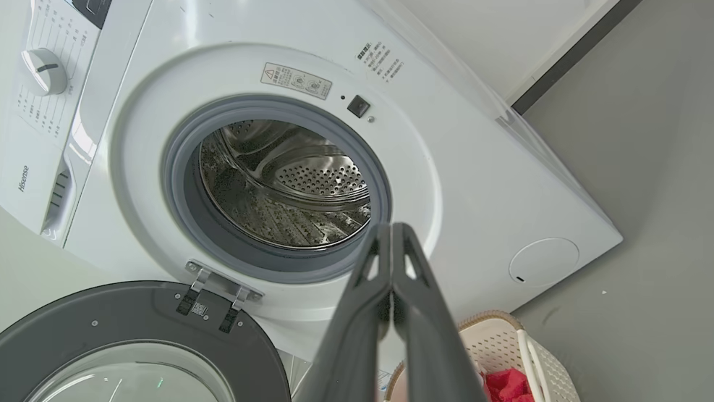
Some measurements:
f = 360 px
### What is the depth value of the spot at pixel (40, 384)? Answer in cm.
48.8

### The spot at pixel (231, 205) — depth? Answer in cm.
71.0

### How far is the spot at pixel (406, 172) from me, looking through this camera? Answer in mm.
505

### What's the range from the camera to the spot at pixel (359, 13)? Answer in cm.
38.0

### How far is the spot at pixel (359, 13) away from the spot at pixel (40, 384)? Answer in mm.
631

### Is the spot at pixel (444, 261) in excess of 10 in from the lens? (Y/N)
Y

